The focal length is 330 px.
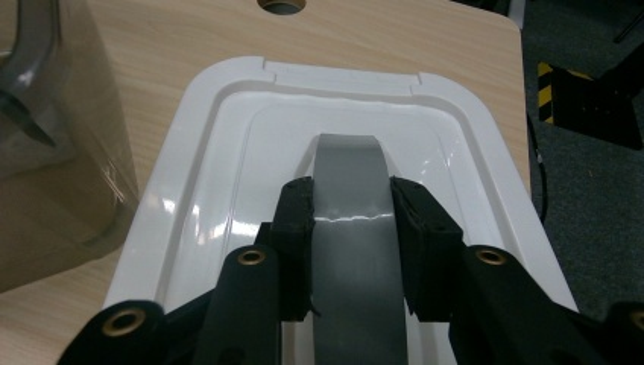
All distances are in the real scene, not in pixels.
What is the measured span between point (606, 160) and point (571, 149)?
122 mm

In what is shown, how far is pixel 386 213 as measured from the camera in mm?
92

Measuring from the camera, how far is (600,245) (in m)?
0.980

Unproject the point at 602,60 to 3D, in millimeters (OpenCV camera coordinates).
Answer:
(1238, -538, 1445)

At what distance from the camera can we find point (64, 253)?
0.584 feet

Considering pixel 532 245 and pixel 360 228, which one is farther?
pixel 532 245

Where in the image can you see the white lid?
(228, 152)

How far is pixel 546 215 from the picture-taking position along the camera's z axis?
39.69 inches

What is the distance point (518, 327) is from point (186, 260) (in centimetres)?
16.1

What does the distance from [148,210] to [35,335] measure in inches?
3.31

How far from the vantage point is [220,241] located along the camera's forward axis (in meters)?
0.181

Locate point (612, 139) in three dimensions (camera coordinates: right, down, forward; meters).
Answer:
(1.057, -0.156, 1.189)

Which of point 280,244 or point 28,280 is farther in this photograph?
point 28,280

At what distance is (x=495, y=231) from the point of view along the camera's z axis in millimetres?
200

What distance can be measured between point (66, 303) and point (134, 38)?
21.9cm

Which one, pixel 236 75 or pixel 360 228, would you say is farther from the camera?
pixel 236 75

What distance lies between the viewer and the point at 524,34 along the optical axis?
147.7cm

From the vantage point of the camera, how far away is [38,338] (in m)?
0.168

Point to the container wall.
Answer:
[52,114]
